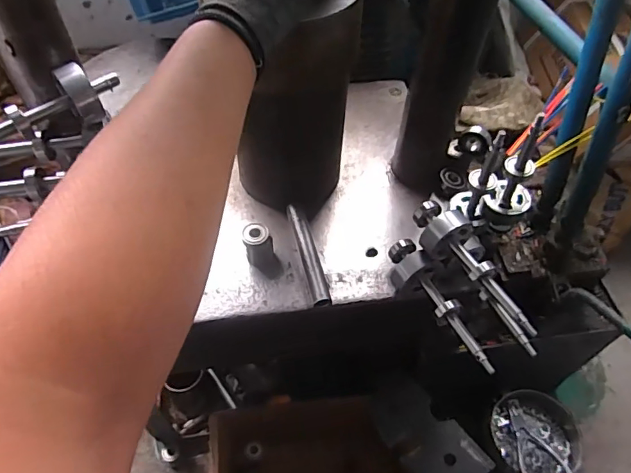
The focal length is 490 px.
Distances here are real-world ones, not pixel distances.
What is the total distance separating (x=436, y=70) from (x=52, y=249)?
434 mm

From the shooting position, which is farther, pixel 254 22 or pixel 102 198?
pixel 254 22

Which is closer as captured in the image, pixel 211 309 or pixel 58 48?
pixel 58 48

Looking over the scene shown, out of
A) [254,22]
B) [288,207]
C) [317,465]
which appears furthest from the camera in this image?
[317,465]

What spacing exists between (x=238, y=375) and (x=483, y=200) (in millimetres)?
548

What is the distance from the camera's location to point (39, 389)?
17.6 cm

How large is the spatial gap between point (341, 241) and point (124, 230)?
0.528 metres

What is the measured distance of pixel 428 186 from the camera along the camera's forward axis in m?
0.637

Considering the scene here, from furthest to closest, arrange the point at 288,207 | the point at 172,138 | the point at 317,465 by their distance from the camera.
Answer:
the point at 317,465 → the point at 288,207 → the point at 172,138

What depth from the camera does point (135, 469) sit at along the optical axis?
2.763ft

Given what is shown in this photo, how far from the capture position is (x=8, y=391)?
171mm

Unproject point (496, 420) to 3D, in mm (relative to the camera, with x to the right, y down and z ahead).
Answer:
(272, 278, 725)

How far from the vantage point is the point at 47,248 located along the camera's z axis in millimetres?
199

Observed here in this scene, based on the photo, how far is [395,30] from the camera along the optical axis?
888 millimetres

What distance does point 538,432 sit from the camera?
0.717 m

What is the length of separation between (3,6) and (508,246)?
24.80 inches

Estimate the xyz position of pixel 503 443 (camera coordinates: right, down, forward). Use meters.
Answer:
(0.276, 0.306, 0.708)

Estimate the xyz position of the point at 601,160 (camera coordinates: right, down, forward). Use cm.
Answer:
(32.8, -8.7, 56.9)

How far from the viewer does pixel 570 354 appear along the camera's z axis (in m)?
0.813

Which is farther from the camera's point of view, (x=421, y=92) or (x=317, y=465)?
(x=317, y=465)

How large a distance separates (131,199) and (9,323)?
7.3 cm

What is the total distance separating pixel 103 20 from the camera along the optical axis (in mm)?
1044

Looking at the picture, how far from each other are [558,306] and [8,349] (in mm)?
664
